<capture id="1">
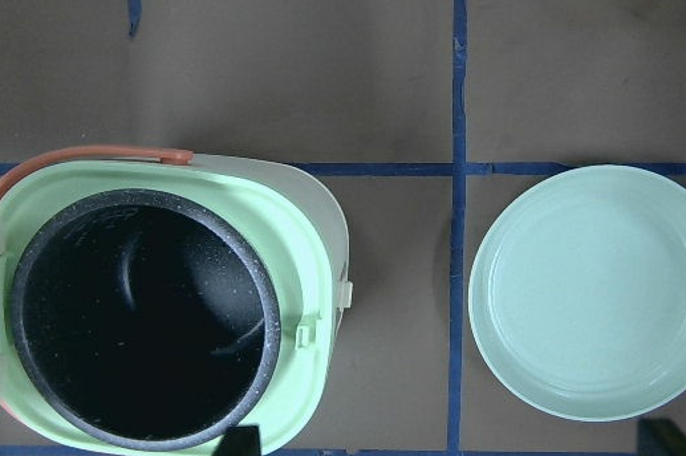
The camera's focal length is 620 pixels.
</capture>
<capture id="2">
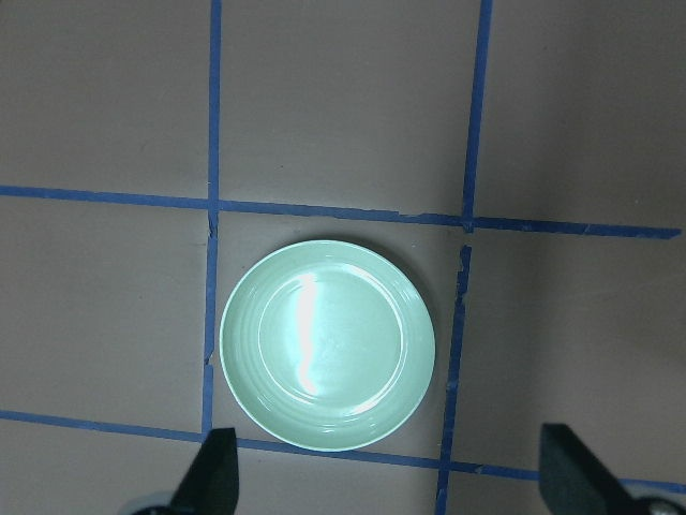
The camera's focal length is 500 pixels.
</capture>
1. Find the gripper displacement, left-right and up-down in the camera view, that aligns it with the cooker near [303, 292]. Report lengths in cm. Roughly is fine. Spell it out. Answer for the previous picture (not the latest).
Six centimetres left; zero centimetres up.
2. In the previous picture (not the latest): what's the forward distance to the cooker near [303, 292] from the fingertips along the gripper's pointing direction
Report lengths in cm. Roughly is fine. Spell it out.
Fifteen centimetres.
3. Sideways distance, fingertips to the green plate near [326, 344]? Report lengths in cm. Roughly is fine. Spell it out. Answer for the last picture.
Three centimetres left.
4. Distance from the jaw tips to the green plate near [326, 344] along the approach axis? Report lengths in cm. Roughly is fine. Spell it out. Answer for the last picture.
Thirty-two centimetres.
